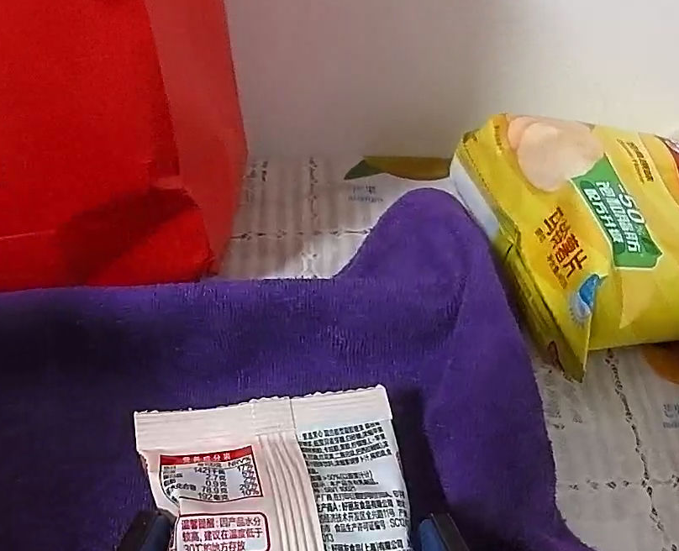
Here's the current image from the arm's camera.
(1) Where along the depth axis is the spot at column 428, row 136, counting from the camera? Answer in cm. A rough figure will do.
Solution: Roughly 27 centimeters.
(2) camera to the spot at column 308, row 518 distance pls
Answer in cm. A rough figure will do.
Solution: Somewhere near 10 centimeters.
(3) Can you tell me whether the spot at column 290, row 271 or the spot at column 241, row 533 is closer to the camera?
Solution: It's the spot at column 241, row 533.
(4) Could you estimate how far the spot at column 539, row 519 is from the camera? Answer in cm. A rough figure will do.
Solution: I'd estimate 11 centimeters.
(5) How far from the camera would you say the spot at column 404, row 332 is? Answer in cm. A rough figure will do.
Solution: Estimated at 15 centimeters.
(6) Estimate how far from the lens the spot at column 290, row 196 is. Answer in cm. A rough figure will do.
Solution: Around 25 centimeters.
